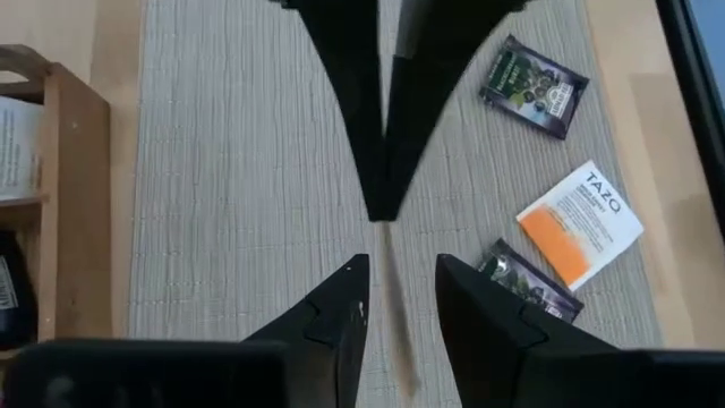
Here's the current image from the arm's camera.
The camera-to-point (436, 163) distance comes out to 0.269 m.
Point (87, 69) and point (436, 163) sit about 0.262 m from each other.
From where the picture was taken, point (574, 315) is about 0.250 m away.
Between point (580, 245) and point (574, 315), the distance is 0.049 m.
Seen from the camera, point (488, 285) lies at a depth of 0.083 m.
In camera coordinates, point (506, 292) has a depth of 0.079 m.
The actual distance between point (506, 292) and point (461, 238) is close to 0.183 m.
